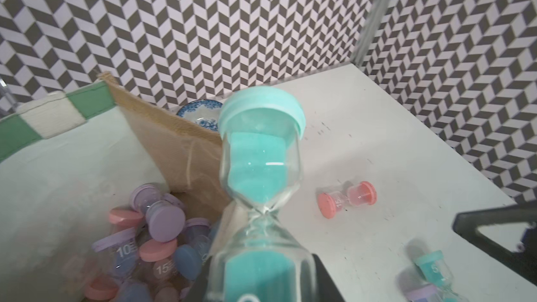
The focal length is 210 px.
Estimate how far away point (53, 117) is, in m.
0.213
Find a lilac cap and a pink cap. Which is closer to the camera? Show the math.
Lilac cap: at (428, 290), depth ~ 30.7 cm
Pink cap: at (154, 251), depth ~ 26.3 cm
Comparison: 26.3 < 30.7
Answer: pink cap
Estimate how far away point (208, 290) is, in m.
0.066
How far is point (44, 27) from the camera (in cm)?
36.4
